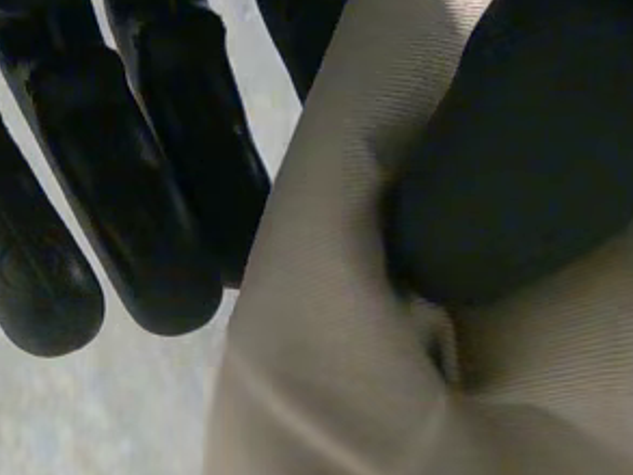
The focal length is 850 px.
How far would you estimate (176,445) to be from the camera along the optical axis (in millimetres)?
687

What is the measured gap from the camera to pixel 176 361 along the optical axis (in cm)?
69.3

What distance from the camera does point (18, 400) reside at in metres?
0.645

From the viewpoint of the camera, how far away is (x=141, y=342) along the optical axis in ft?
2.244
